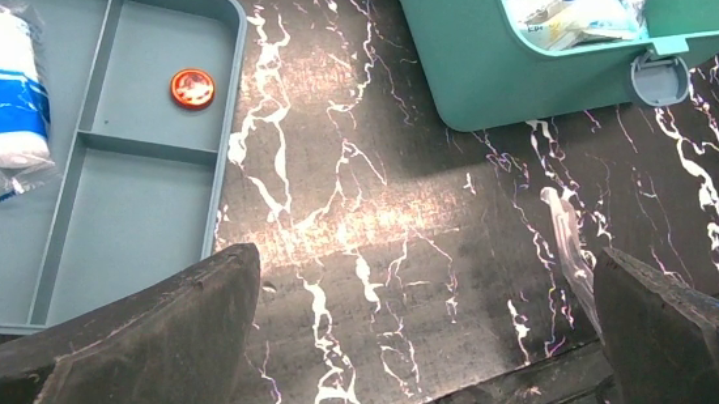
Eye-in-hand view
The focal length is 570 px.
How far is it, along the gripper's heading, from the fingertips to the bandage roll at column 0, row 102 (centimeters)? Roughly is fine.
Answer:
14
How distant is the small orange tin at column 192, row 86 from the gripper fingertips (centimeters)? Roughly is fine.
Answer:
26
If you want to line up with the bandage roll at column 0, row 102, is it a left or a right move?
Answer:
left
